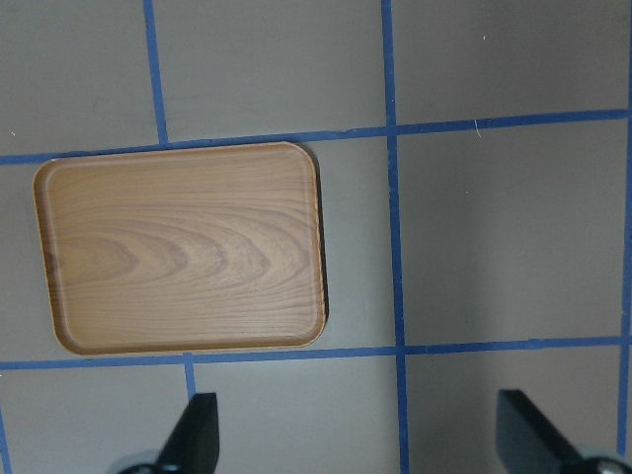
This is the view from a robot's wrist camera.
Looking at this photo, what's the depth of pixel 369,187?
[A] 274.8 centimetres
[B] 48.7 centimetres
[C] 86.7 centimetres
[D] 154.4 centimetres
B
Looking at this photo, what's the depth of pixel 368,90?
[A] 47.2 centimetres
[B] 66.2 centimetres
A
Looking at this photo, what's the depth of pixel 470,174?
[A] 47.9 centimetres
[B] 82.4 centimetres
A
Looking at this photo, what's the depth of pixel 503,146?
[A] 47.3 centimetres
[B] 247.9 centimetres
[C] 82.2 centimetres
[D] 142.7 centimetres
A
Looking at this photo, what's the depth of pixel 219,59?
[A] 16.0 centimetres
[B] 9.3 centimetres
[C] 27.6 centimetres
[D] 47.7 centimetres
D
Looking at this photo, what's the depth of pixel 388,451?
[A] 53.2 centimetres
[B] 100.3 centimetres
A
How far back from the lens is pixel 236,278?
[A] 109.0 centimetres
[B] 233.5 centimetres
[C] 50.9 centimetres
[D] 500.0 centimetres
C
